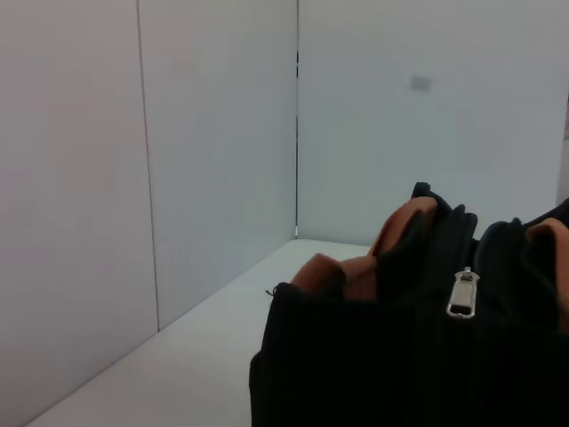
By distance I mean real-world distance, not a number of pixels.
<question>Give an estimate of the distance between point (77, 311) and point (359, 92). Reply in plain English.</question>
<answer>Point (77, 311) and point (359, 92) are 0.579 m apart.</answer>
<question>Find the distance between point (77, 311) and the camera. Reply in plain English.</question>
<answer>Relative to the camera, point (77, 311) sits at a depth of 0.477 m.</answer>
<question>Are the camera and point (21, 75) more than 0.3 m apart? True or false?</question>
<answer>True.</answer>
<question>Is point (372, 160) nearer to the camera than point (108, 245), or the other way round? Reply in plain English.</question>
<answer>Of point (108, 245) and point (372, 160), the lower depth value goes to point (108, 245).</answer>
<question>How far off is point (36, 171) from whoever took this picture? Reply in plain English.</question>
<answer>Point (36, 171) lies at roughly 0.419 m from the camera.</answer>
